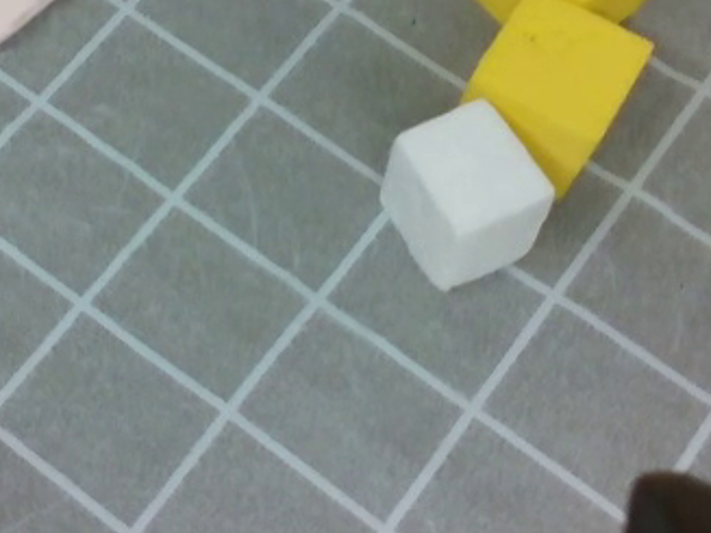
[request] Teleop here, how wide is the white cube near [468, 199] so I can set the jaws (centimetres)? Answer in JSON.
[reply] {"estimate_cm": 4.1}
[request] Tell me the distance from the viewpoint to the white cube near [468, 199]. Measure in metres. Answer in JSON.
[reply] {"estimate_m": 0.330}
